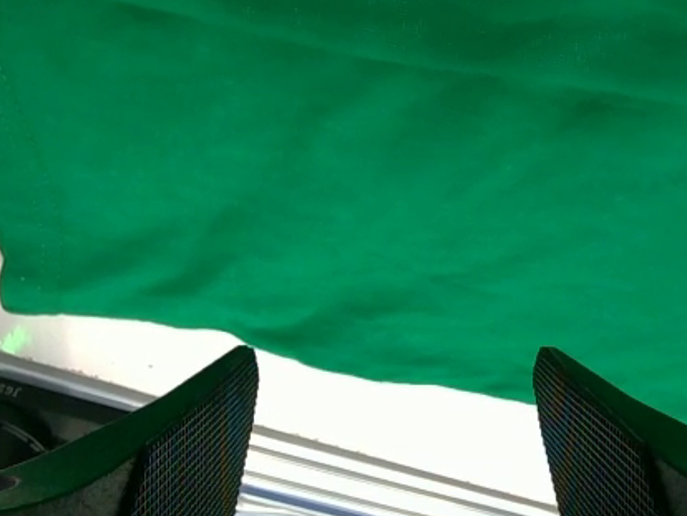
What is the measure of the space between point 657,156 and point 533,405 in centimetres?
13.5

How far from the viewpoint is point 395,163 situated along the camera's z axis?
0.187 metres

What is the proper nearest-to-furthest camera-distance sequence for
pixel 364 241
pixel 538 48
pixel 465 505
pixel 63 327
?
pixel 538 48 → pixel 364 241 → pixel 63 327 → pixel 465 505

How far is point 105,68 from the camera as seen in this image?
0.179m

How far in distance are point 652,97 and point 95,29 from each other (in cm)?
14.0

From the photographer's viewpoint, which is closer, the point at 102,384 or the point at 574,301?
the point at 574,301

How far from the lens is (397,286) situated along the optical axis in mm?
223

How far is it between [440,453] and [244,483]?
116 millimetres

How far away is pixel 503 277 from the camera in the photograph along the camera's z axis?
0.213 metres

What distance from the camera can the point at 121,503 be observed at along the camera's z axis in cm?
7.9

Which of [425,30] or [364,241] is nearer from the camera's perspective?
[425,30]

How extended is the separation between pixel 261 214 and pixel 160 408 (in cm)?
11.0

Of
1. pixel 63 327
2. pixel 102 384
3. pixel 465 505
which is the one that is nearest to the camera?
pixel 63 327

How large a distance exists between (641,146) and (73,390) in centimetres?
26.6

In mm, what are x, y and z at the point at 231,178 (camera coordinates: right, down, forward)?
(-33, -24, 200)

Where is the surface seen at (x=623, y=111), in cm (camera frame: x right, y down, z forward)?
(7.2, -3.8, 16.2)

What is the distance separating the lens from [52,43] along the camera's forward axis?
0.175 metres

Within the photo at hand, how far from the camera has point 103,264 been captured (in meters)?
0.235

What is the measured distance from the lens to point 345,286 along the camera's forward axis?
22.7 cm

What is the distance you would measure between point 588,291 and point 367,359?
88 mm

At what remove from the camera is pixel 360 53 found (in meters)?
0.161

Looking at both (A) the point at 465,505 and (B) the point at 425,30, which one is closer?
(B) the point at 425,30

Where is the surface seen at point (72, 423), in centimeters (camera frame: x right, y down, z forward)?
(-12.8, 7.9, 31.9)
